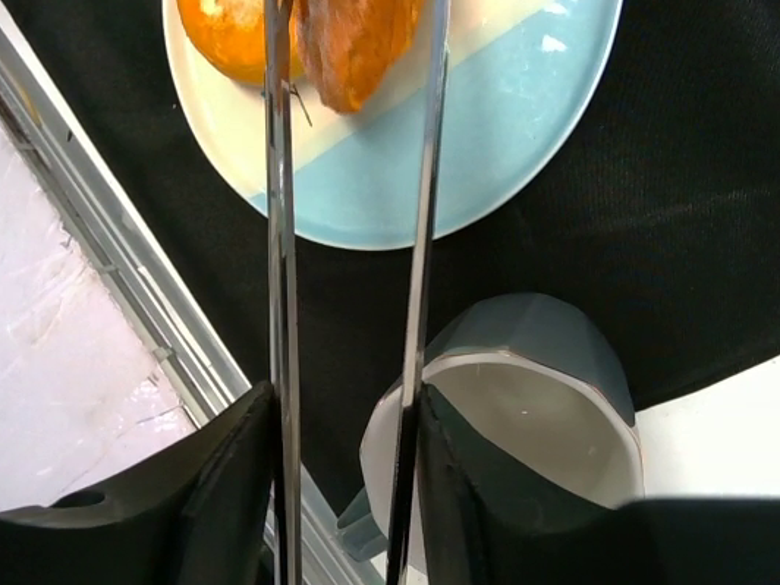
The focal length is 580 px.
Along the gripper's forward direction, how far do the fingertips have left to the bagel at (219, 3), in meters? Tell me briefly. About 0.169 metres, forward only.
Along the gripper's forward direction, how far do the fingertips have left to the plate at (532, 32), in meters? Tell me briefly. About 0.150 metres, forward only.
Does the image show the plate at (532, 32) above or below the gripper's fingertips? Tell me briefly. In the image, the plate at (532, 32) is above the gripper's fingertips.
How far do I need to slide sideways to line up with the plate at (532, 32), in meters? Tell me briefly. Maybe 0.069 metres to the right.
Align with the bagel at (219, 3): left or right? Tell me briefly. Left, that's it.
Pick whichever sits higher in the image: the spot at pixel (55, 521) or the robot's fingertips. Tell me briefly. In the image, the robot's fingertips appear higher than the spot at pixel (55, 521).
